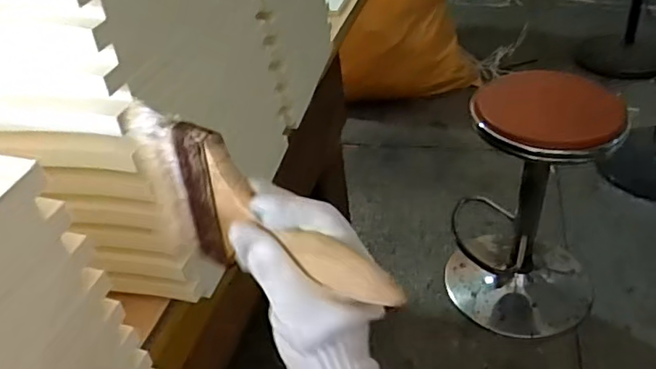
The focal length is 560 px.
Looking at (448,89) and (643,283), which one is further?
(448,89)

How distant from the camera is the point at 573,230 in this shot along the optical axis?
1550 millimetres

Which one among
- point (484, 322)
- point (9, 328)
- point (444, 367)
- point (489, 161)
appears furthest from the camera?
point (489, 161)

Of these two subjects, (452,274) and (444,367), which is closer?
(444,367)

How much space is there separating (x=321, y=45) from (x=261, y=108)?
0.886 ft

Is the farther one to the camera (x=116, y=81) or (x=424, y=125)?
(x=424, y=125)

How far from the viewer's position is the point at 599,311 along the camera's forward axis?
139.7 centimetres

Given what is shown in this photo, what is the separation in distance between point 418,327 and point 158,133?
1159mm

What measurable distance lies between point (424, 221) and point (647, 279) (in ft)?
1.95

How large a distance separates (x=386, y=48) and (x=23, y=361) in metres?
1.85

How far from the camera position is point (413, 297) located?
4.791 feet

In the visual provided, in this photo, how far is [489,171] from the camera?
190.7 centimetres

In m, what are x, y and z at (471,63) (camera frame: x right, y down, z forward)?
(0.596, -0.503, 2.327)

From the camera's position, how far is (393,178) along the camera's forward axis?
6.236 ft

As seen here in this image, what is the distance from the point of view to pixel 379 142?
2074mm

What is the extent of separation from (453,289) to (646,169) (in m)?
0.79

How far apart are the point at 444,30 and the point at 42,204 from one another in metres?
2.02

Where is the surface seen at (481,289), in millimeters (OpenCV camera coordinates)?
(404, 275, 1469)

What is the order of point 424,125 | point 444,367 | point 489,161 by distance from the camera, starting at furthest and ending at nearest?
point 424,125
point 489,161
point 444,367

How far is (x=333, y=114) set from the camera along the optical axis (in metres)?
1.21

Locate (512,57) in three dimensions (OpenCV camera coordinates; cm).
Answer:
(79.6, -54.9, 242.8)

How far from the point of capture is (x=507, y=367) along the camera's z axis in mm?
1298

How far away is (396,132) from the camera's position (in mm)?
2059
